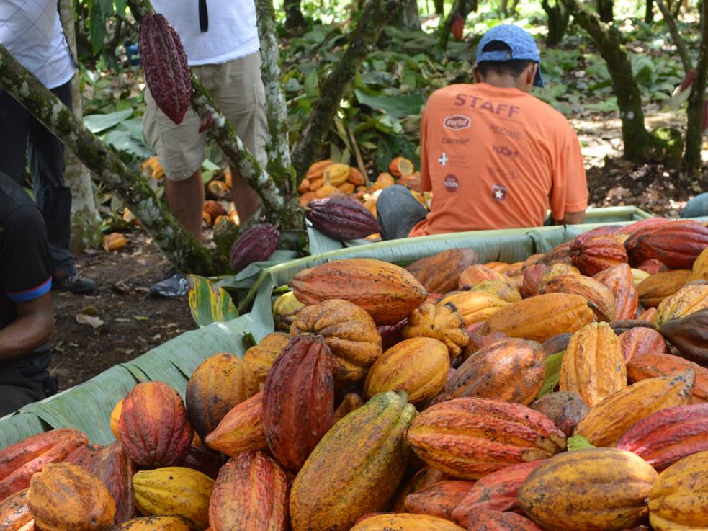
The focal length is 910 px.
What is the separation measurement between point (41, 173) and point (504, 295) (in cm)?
300

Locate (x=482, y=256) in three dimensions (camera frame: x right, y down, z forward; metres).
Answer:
(0.41, -0.03, 2.89)

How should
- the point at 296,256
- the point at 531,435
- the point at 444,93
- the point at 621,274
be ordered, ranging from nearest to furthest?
the point at 531,435 < the point at 621,274 < the point at 296,256 < the point at 444,93

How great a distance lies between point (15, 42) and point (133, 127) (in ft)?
7.81

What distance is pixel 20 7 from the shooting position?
3.94 metres

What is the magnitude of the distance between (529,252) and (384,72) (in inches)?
188

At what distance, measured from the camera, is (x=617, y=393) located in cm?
138

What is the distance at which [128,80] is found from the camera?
29.4ft

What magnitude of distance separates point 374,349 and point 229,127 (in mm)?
1255

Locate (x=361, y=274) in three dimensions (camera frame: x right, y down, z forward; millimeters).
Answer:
(17, 17, 1843)

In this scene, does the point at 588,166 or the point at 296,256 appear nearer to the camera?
the point at 296,256

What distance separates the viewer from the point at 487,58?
3516 millimetres

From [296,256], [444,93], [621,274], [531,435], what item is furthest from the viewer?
[444,93]

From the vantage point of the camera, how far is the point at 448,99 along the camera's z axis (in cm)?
352

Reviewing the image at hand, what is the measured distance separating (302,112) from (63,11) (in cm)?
181

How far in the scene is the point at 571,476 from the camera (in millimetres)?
1152

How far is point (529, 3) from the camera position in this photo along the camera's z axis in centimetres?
1653

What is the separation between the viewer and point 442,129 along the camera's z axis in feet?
11.7

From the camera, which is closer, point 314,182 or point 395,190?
point 395,190

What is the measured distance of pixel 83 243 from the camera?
537 centimetres

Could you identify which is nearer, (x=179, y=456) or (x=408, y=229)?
(x=179, y=456)

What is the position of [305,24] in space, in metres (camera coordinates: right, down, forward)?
(-0.59, -2.98, 11.33)

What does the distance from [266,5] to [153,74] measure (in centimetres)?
67
